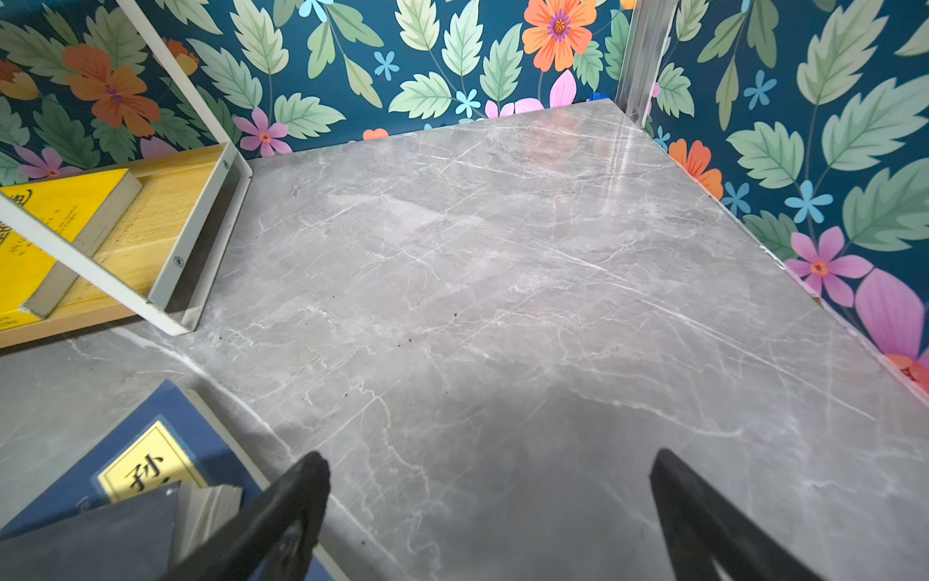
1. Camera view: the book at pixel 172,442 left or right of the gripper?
Left
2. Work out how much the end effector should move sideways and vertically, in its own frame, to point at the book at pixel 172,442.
6.3 inches left; 2.3 inches down
